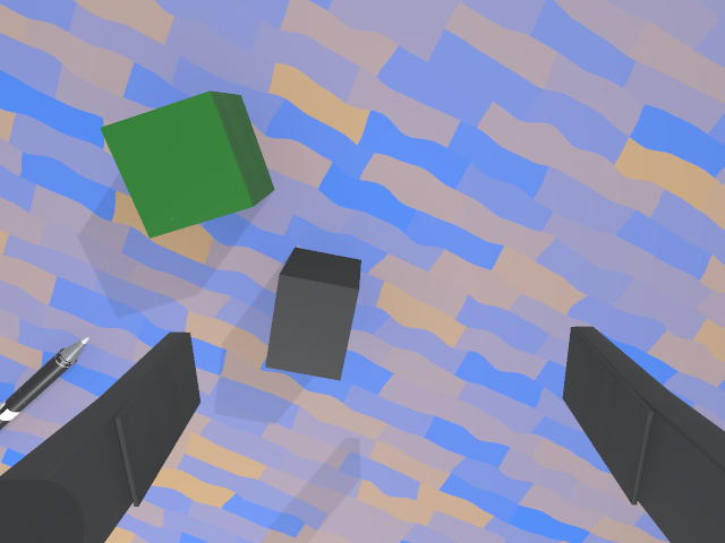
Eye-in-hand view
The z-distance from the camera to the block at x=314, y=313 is 14.8 centimeters.
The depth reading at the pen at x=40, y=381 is 18.4 centimeters.
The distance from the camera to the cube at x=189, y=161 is 13.3 centimeters.
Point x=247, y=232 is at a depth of 17.2 centimeters.
